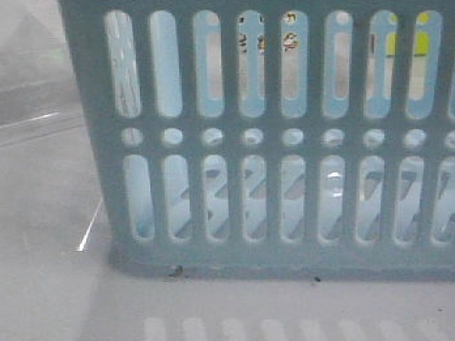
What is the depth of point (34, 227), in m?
0.39
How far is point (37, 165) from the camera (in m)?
0.46
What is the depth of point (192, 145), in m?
0.31
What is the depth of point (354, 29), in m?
0.28
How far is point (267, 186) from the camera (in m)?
0.32
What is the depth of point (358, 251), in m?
0.33
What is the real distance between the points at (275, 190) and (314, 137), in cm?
3.5
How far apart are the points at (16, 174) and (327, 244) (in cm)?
23.9
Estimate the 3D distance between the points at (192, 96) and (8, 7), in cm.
60.1
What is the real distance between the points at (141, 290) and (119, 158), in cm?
7.8
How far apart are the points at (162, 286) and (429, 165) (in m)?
0.15
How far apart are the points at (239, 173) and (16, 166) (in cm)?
22.0
